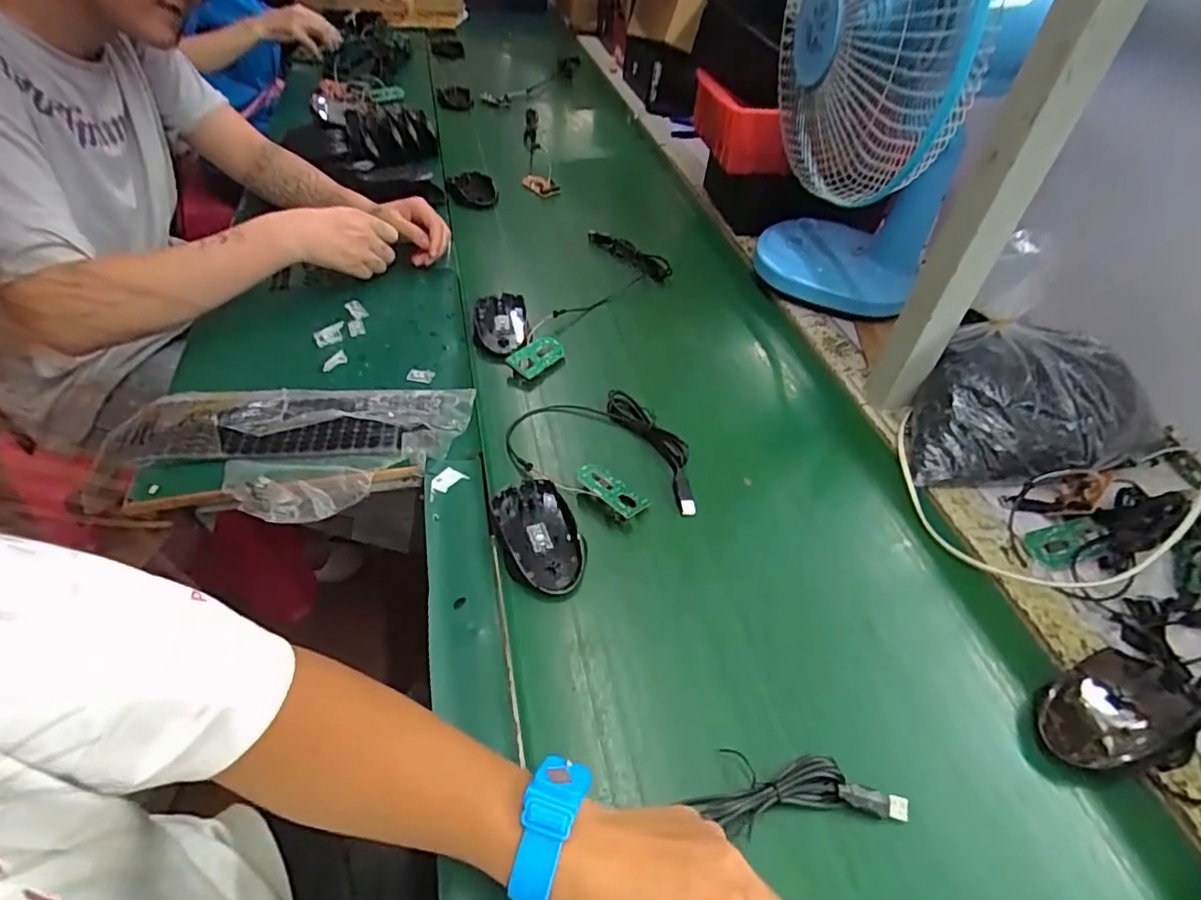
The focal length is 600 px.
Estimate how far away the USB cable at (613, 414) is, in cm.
57.5
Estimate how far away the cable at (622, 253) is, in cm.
78.2
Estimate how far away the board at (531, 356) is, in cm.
65.6
